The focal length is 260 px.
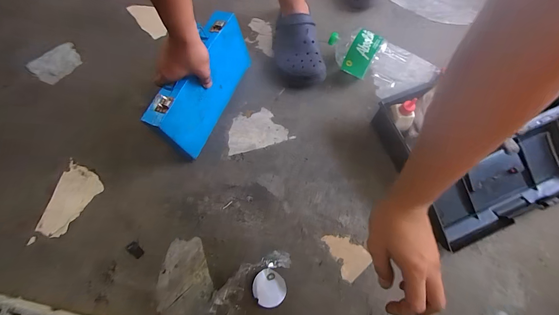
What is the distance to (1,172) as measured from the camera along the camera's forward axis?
72.2cm

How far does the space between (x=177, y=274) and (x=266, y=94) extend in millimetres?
457

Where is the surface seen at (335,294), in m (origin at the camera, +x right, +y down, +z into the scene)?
(0.113, 0.275, 0.520)

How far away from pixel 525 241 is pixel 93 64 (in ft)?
3.692

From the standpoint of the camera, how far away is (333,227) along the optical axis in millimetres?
562

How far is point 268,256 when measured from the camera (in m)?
0.508

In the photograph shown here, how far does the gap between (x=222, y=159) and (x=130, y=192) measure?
225 millimetres

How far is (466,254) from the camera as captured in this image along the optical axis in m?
0.541

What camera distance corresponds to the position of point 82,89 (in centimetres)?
65.8

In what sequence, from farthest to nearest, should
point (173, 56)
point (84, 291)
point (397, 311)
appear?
point (84, 291)
point (173, 56)
point (397, 311)

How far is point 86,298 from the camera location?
513mm

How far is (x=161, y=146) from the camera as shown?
663mm

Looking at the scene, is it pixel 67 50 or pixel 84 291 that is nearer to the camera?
pixel 84 291

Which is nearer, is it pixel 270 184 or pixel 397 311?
pixel 397 311

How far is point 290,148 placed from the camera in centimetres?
61.8

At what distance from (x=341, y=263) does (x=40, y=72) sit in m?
0.880

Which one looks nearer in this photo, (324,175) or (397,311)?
(397,311)

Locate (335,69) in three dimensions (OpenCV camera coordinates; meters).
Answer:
(0.150, -0.234, 0.694)

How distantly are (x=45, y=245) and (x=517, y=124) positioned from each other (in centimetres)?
80.8

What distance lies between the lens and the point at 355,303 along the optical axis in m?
0.511

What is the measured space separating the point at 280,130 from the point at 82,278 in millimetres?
519

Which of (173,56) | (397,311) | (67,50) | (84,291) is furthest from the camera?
(67,50)

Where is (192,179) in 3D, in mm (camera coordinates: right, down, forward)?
(-199, 49, 595)
